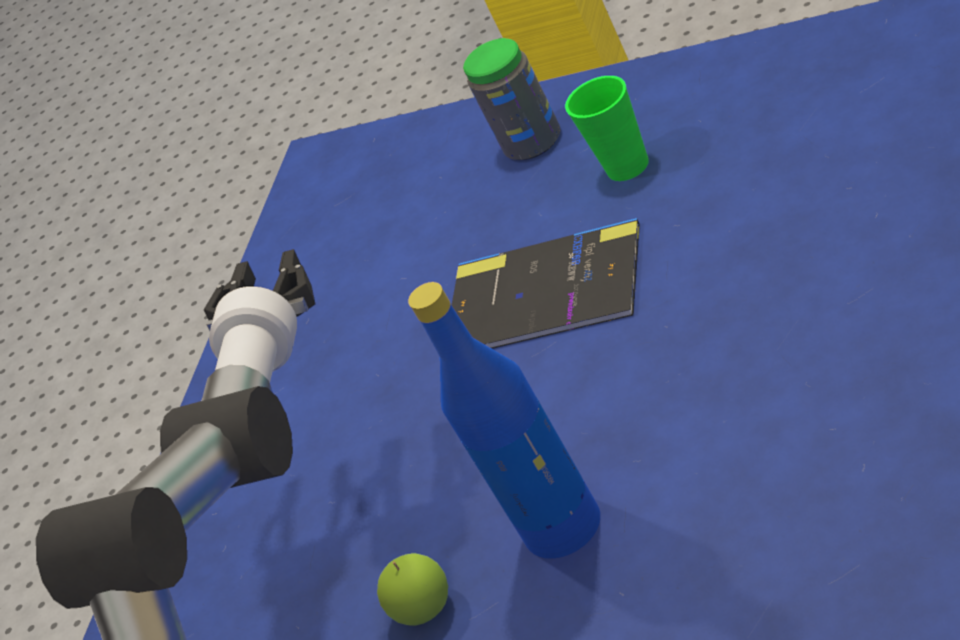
Q1. Determine the distance from the bottle near 507,434 to the cup near 609,126. Answer in a sentence.
A1. My estimate is 0.5 metres.

Q2. Give the depth of the cup near 609,126 relative to the camera. Answer in a sentence.
A2. The depth is 1.9 metres.

Q3. Let me know the depth of the bottle near 507,434. Tell me briefly.
A3. Maybe 1.5 metres.

Q4. i need the depth for the jar near 511,99
Tell me briefly.
A4. Looks like 2.0 metres.

Q5. Does the book near 549,286 fall at a range of less than 1 metre from the camera?
A5. no

